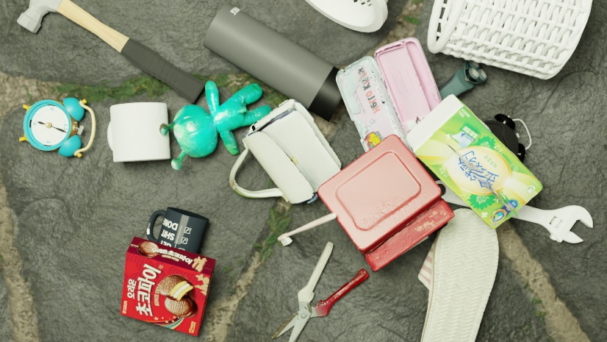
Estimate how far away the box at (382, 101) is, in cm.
108.2
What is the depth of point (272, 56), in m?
1.059
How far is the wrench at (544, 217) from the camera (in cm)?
112.6
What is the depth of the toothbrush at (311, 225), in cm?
106.3
